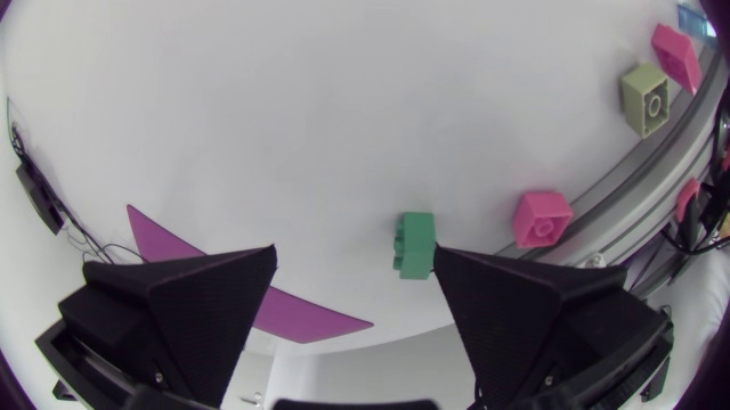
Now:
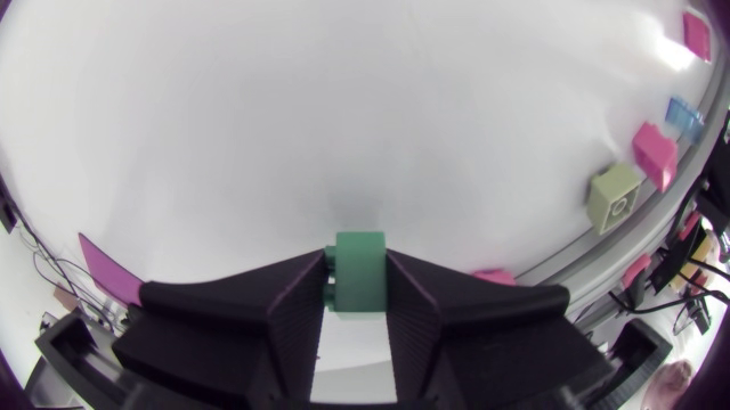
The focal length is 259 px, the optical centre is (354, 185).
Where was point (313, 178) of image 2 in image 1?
[351, 78]
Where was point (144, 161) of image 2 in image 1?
[192, 97]
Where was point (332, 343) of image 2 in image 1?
[385, 301]
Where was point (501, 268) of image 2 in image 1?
[554, 189]
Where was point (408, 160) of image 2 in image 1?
[436, 50]
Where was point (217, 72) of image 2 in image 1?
out of view
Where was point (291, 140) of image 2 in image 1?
[327, 44]
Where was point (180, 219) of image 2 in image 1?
[227, 153]
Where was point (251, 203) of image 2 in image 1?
[295, 117]
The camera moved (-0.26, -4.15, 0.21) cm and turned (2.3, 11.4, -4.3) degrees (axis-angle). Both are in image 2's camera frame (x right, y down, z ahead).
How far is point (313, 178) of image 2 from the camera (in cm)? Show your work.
In image 1: (351, 78)
Lens distortion: small
With the camera's turn undone = (351, 78) rotated by (-2.3, -11.4, 4.3) degrees = (307, 86)
Parallax in y = 86 - 178 = -92 px
Pixels from centre = 86 - 185 = -99 px
Depth = (focal length * move down - pixels from centre * move ahead) / parallax = (259 * (-4.15) - (-99) * 0.21) / (-92) = (-1074.85 - (-20.79)) / (-92) = -1054.06 / (-92) = 11.5 cm
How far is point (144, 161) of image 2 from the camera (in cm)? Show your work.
In image 1: (192, 97)
Lens distortion: too large to triangulate
Estimated depth ~ 10.1 cm
